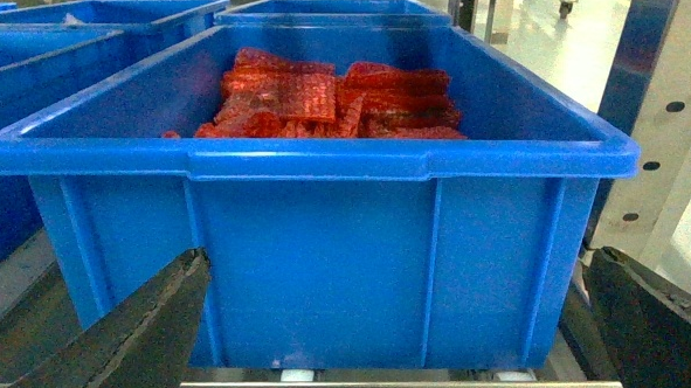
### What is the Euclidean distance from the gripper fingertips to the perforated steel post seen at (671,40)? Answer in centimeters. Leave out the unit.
30.3

